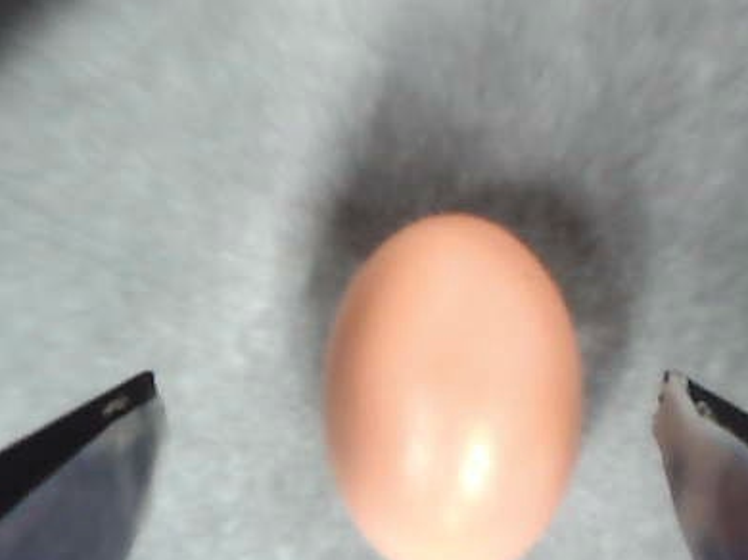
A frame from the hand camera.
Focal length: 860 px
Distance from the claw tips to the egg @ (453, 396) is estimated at 0.7 cm.
